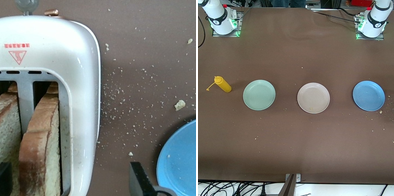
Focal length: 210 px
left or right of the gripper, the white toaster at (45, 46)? Left.
